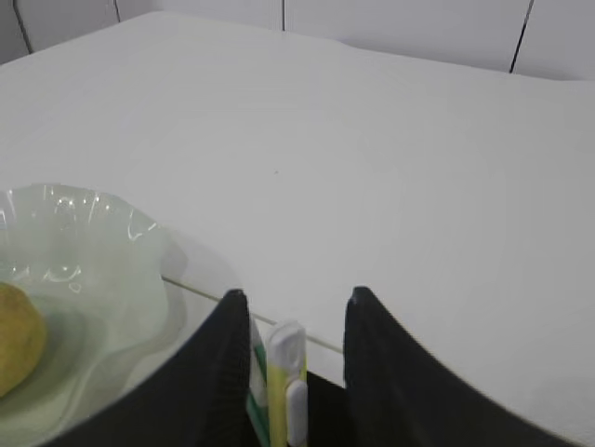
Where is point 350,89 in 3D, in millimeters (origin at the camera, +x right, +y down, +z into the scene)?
(73, -162, 641)

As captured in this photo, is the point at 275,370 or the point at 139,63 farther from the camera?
the point at 139,63

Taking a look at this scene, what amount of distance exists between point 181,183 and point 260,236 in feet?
0.377

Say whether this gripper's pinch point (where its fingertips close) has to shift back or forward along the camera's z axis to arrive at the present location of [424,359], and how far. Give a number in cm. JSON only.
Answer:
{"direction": "back", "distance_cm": 3.8}

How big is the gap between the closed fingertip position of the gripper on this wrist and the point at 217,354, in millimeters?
39

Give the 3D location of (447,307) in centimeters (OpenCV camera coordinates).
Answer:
(10.8, 7.4, 33.2)

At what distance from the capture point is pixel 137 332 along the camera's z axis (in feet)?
0.917

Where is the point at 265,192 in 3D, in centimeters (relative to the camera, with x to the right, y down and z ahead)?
(-3.3, -1.3, 44.5)

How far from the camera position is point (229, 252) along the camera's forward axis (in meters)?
0.377

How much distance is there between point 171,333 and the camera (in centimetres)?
31.3

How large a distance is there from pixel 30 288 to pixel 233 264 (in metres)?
0.148

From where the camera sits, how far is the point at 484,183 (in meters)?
0.458

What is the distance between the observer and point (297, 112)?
0.586 m

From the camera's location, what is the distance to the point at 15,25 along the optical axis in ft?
3.861

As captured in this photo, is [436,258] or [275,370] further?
[436,258]

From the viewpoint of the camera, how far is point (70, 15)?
3.565 ft

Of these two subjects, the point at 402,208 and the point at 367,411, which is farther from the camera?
the point at 402,208

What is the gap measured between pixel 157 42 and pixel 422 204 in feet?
1.918

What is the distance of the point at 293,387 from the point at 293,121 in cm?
43.3

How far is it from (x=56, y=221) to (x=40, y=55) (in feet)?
1.721

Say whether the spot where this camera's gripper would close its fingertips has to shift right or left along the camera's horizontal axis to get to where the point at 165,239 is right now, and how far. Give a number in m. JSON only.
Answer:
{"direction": "left", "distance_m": 0.090}

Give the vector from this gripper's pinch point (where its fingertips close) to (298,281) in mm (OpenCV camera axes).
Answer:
(1, 33, 230)

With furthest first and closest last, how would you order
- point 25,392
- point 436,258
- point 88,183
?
point 88,183
point 436,258
point 25,392

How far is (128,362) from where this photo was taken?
293 mm

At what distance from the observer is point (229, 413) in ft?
0.295

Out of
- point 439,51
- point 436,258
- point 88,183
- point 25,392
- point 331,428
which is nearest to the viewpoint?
point 331,428

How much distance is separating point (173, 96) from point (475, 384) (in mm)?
507
